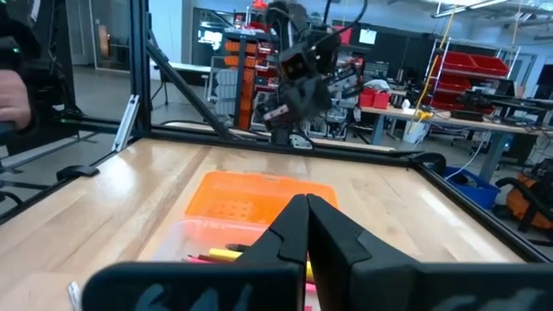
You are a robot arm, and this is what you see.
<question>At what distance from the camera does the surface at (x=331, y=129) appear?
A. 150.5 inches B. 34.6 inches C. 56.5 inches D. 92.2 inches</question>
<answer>D</answer>
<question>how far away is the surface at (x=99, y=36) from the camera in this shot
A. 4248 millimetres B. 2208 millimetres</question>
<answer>A</answer>
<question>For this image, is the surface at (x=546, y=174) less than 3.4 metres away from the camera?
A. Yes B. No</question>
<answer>A</answer>
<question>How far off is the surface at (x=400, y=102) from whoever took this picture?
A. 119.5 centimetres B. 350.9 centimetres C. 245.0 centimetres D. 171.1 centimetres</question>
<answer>C</answer>
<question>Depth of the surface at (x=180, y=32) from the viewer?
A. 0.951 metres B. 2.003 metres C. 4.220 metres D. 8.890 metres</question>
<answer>C</answer>
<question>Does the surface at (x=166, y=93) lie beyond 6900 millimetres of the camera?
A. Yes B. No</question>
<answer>B</answer>
